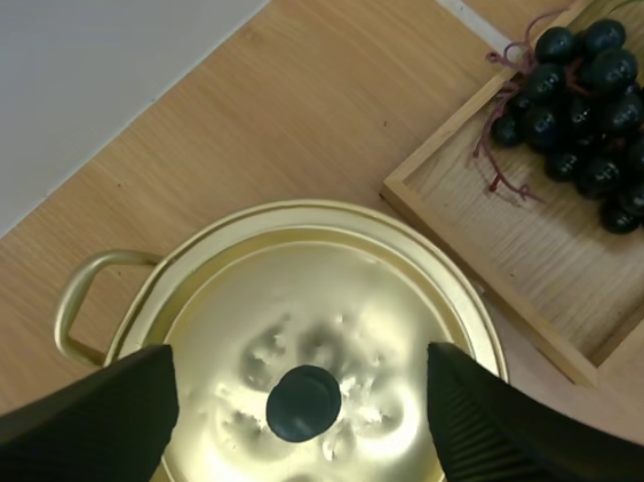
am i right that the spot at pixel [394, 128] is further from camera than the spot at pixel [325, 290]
Yes

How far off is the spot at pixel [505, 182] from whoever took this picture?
About 0.253 meters

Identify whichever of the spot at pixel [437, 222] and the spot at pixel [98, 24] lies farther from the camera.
The spot at pixel [98, 24]

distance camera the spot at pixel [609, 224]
About 0.242 meters

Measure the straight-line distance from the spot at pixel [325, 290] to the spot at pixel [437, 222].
About 0.087 meters

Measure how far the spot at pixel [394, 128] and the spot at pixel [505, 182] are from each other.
About 0.077 meters

